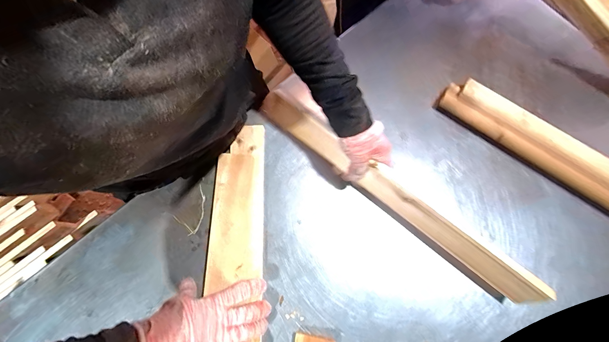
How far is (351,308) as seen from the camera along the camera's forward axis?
41.9 centimetres

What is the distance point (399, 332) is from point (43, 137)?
47.4 cm

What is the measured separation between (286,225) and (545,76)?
61.8 cm

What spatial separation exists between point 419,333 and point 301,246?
224 mm

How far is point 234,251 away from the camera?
413 millimetres

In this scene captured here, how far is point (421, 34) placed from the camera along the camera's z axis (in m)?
0.601

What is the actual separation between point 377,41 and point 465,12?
221 millimetres

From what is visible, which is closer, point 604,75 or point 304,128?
point 304,128

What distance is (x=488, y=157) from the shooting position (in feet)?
1.602

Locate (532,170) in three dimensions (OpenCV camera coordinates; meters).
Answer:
(0.411, -0.001, 0.473)

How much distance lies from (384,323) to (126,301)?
40.9cm

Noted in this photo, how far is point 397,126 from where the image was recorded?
50.7 centimetres

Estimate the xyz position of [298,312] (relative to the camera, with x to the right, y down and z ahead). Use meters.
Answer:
(-0.009, 0.222, 0.412)

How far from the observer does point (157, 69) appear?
159 mm

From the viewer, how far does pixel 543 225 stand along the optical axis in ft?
1.468

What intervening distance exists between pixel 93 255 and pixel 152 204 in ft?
0.398

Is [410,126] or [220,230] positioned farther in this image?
[410,126]

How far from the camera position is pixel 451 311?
413 mm

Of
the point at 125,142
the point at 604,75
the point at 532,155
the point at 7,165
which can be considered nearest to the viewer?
the point at 7,165

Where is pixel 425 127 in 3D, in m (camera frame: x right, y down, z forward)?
(0.234, -0.084, 0.508)

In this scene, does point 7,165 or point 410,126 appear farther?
point 410,126

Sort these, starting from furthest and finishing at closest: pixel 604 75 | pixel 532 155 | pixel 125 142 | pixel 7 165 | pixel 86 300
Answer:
pixel 604 75
pixel 532 155
pixel 86 300
pixel 125 142
pixel 7 165

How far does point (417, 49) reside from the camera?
1.928ft
